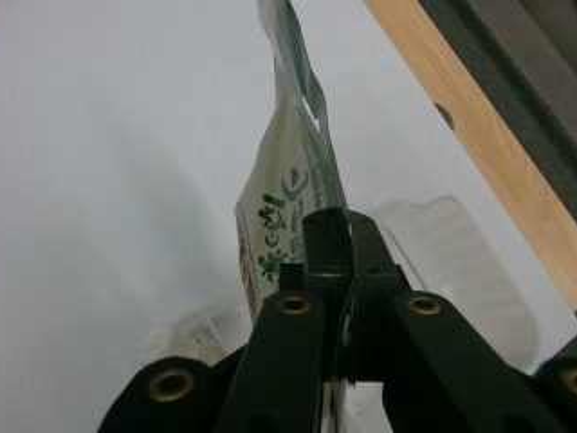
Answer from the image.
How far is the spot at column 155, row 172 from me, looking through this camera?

About 0.336 m

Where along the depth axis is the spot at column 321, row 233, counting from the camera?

About 0.098 m

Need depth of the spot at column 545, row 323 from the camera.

About 0.364 m

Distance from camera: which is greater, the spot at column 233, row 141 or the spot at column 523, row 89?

The spot at column 523, row 89

